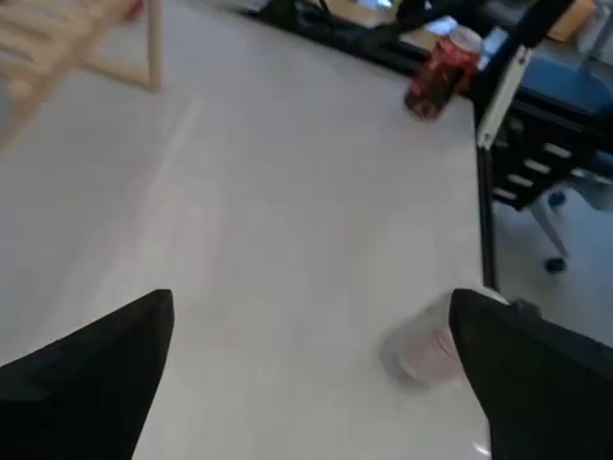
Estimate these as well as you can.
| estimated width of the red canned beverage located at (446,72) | 5.7 cm |
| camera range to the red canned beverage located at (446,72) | 56.7 cm |
